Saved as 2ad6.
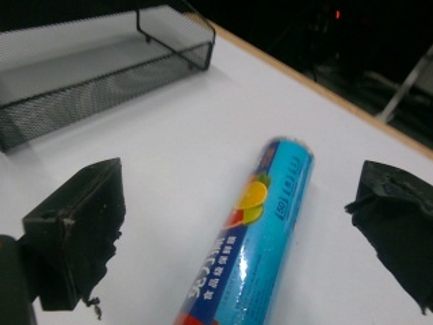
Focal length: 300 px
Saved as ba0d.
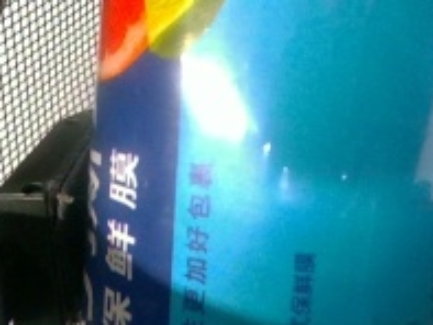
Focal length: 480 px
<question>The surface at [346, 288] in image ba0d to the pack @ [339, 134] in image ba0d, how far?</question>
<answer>0.019 m.</answer>
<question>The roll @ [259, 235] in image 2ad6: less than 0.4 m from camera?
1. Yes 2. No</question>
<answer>1</answer>
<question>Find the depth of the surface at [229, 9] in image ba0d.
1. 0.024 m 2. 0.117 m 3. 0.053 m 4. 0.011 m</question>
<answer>3</answer>
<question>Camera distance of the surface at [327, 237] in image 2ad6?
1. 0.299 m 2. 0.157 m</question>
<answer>1</answer>
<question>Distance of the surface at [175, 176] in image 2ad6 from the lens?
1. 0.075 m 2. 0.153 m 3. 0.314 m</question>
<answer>3</answer>
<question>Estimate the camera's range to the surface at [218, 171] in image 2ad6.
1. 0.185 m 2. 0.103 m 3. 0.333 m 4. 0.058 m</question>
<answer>3</answer>
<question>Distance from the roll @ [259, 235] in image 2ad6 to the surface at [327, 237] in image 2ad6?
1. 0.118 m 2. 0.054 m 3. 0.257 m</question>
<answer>1</answer>
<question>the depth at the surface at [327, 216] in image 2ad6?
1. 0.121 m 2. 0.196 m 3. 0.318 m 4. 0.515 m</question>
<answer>3</answer>
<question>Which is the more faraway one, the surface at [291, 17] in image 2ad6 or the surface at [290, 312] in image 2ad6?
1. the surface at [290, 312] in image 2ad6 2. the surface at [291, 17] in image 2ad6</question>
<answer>2</answer>
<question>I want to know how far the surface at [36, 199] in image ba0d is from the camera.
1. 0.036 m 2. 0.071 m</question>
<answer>2</answer>
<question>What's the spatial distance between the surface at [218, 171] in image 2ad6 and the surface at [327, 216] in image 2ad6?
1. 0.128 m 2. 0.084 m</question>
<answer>1</answer>
